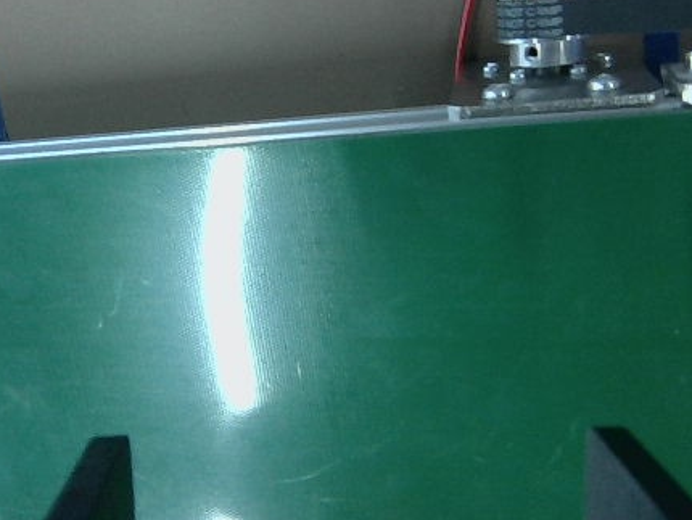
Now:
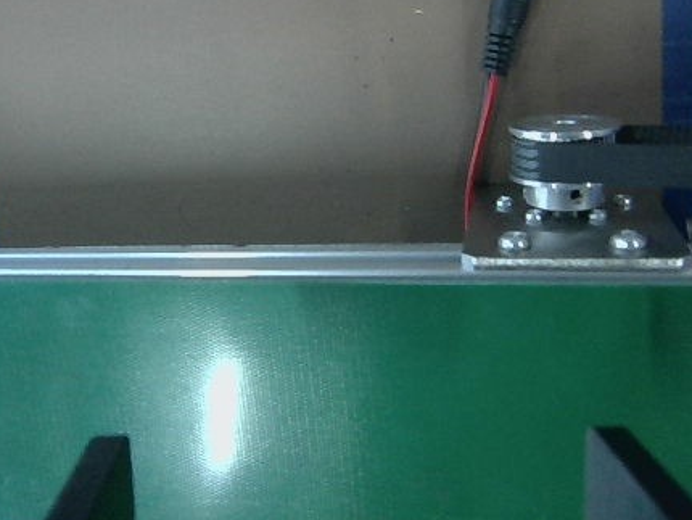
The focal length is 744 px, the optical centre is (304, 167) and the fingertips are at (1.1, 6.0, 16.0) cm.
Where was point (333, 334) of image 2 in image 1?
[327, 193]
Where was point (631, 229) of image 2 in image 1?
[607, 74]
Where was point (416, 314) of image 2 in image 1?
[406, 167]
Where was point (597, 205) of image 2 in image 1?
[578, 60]
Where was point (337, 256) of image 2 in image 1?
[327, 121]
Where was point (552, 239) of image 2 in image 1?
[535, 92]
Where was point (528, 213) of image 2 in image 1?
[512, 73]
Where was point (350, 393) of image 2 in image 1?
[345, 259]
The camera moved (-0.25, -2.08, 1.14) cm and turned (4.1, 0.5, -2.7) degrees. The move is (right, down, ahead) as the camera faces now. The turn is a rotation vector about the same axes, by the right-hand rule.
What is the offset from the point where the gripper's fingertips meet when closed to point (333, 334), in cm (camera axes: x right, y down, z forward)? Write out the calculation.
Same point in image 1: (327, 193)
Lens distortion: small
Corrected for the turn = (327, 193) rotated by (-4.1, -0.5, 2.7) degrees = (318, 247)
Parallax in y = 247 − 334 = -87 px
Pixels from centre = 247 − 167 = 80 px
Depth = (focal length × move down − pixels from centre × move ahead) / parallax = (744 × (-2.08) − 80 × 1.14) / (-87) = (-1547.52 − 91.2) / (-87) = -1638.72 / (-87) = 18.8 cm
Right of the camera = (x − centre x) × depth / focal length = (333 − 304) × 18.8 / 744 = 0.7 cm
Down from the camera = (y − centre y) × depth / focal length = (334 − 167) × 18.8 / 744 = 4.2 cm
From the fingertips = (right, down, depth) − fingertips = (0.7, 4.2, 18.8) − (1.1, 6.0, 16.0) = (-0.4, -1.8, 2.8) cm
Between the fingers? no
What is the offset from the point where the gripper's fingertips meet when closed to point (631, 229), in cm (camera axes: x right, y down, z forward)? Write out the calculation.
Same point in image 1: (607, 74)
Lens distortion: small
Corrected for the turn = (607, 74) rotated by (-4.1, -0.5, 2.7) degrees = (601, 142)
Parallax in y = 142 − 229 = -87 px
Pixels from centre = 142 − 167 = -25 px
Depth = (focal length × move down − pixels from centre × move ahead) / parallax = (744 × (-2.08) − (-25) × 1.14) / (-87) = (-1547.52 − (-28.5)) / (-87) = -1519.02 / (-87) = 17.5 cm
Right of the camera = (x − centre x) × depth / focal length = (631 − 304) × 17.5 / 744 = 7.7 cm
Down from the camera = (y − centre y) × depth / focal length = (229 − 167) × 17.5 / 744 = 1.5 cm
From the fingertips = (right, down, depth) − fingertips = (7.7, 1.5, 17.5) − (1.1, 6.0, 16.0) = (6.6, -4.5, 1.5) cm
Between the fingers? no
